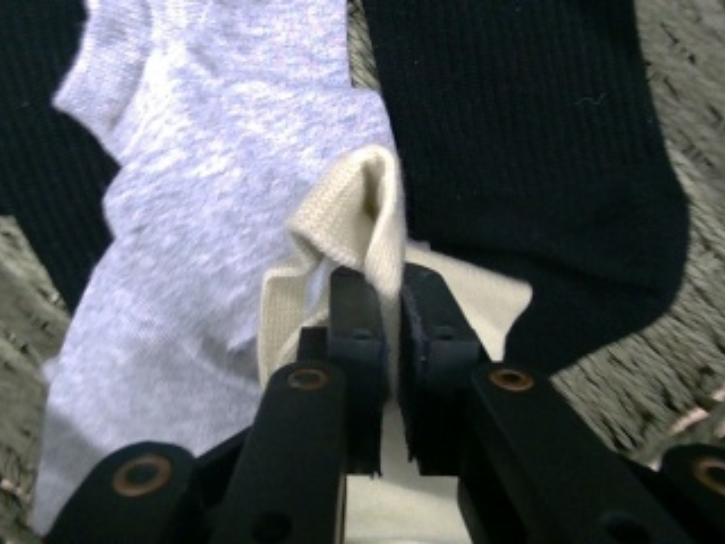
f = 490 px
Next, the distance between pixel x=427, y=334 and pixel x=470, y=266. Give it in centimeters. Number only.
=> 6.3
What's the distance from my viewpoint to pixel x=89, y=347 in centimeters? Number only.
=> 12.3
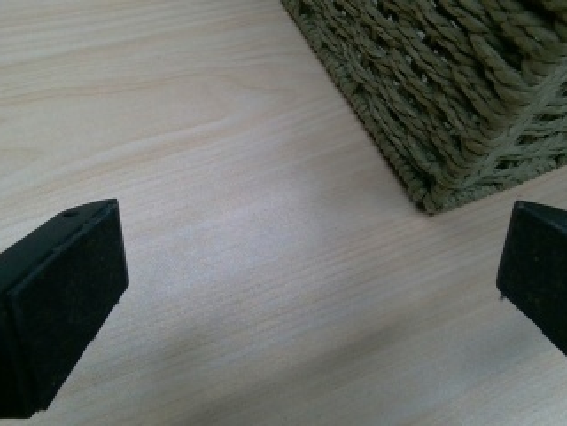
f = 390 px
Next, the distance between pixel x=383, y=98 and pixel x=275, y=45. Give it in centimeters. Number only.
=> 6.6
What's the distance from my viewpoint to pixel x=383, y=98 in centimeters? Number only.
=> 14.4
